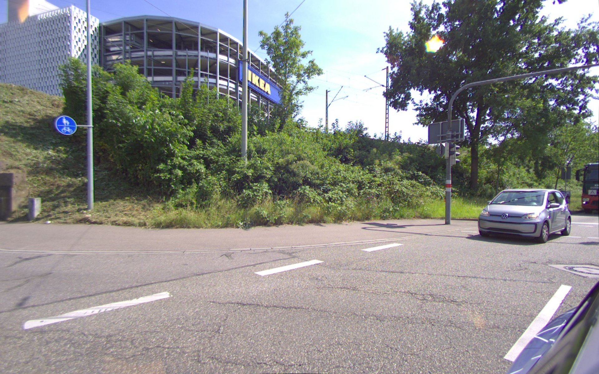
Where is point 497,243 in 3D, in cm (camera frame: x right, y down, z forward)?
(518, 149, 795)

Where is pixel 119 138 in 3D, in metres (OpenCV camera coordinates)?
(-7.58, -1.86, 13.31)

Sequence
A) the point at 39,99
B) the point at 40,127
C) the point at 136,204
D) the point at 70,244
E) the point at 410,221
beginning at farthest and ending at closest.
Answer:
1. the point at 39,99
2. the point at 40,127
3. the point at 410,221
4. the point at 136,204
5. the point at 70,244

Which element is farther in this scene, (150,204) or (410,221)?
(410,221)

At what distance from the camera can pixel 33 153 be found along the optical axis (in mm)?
12622

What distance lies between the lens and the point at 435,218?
46.2ft

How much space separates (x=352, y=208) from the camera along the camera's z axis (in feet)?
44.1

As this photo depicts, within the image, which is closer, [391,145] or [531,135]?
[391,145]

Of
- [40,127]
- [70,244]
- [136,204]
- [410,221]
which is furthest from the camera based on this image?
[40,127]

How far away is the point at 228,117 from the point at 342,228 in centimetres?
1109

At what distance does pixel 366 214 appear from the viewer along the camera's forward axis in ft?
43.7

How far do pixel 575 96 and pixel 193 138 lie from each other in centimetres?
2864

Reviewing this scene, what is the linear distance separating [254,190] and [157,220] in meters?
3.45

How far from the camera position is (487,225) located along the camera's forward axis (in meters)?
9.11

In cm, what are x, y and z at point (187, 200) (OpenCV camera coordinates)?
(-389, 60, 1114)

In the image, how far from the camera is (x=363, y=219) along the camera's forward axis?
1292cm

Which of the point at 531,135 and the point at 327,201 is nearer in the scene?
the point at 327,201

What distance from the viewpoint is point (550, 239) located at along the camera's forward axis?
8.66 meters

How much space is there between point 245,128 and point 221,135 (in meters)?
1.30

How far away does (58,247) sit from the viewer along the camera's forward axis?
7290mm

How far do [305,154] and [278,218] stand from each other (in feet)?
11.1

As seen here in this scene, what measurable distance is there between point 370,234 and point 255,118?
42.4 ft

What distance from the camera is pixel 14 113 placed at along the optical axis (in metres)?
14.6
